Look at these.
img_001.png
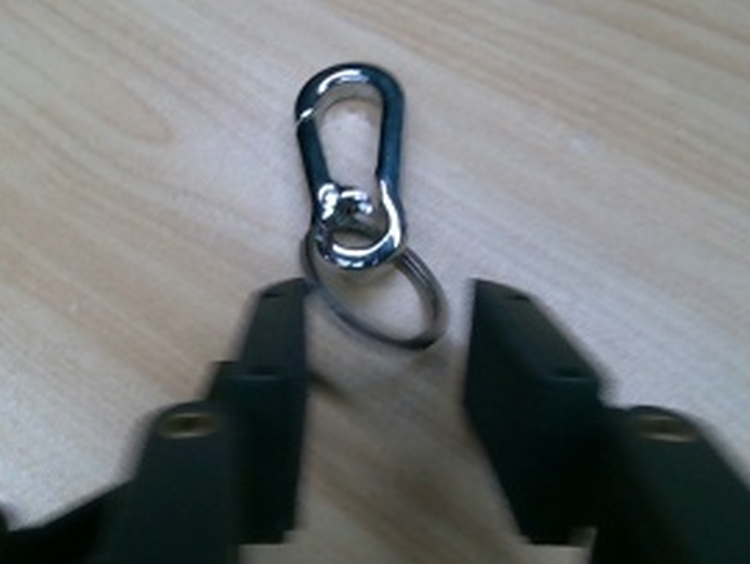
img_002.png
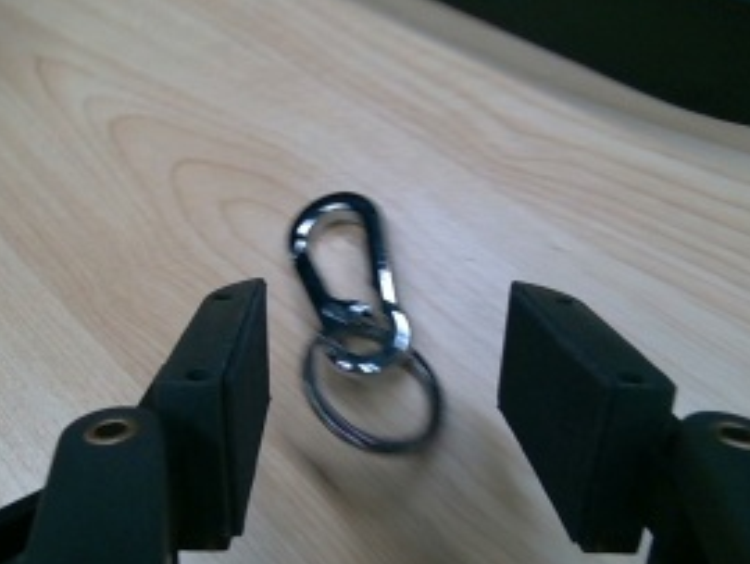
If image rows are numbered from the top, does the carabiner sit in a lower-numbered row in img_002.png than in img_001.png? no
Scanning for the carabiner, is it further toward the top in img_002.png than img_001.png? no
